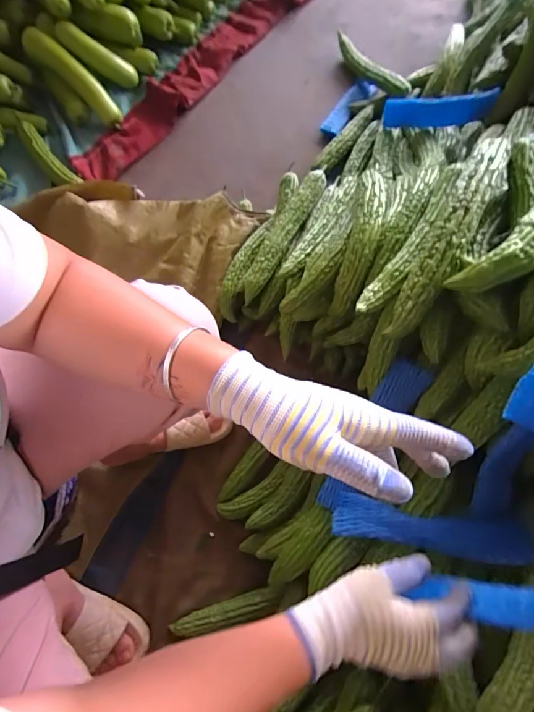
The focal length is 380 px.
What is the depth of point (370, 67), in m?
1.015
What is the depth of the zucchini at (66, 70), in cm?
96.4
